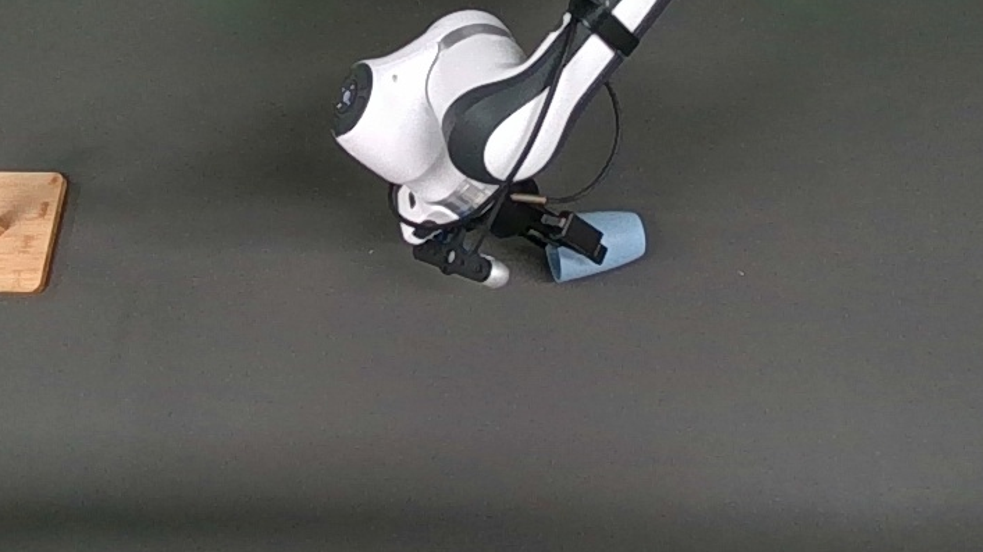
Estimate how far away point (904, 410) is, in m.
1.012
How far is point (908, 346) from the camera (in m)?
1.036
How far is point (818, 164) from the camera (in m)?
1.118
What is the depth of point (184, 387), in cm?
105.4
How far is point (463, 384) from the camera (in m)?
1.046
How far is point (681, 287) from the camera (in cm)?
107.4
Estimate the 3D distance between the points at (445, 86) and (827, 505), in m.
0.625
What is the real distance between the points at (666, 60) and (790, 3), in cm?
18.6
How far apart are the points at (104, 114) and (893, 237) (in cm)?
100.3
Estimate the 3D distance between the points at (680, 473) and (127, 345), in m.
0.656
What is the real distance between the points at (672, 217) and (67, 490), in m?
0.765
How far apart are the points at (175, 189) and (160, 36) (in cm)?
22.7
